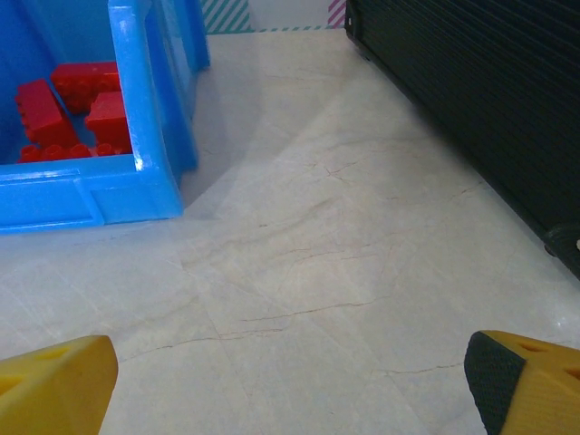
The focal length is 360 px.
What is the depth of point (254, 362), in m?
0.158
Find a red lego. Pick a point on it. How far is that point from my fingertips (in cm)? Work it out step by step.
Where the fingertips would meet: at (291, 352), depth ≈ 9.3 cm
Red lego: at (47, 124), depth ≈ 22.3 cm
Forward = object depth - fingertip depth = 22.3 - 9.3 = 13.0 cm
Right of the fingertips ≈ -15.2 cm
Down from the fingertips ≈ -9.4 cm
Total distance = √(forward² + right² + down²) = √(13.0² + (-15.2)² + (-9.4)²) = 22.1 cm
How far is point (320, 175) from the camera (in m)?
0.234
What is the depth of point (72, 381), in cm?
7.5
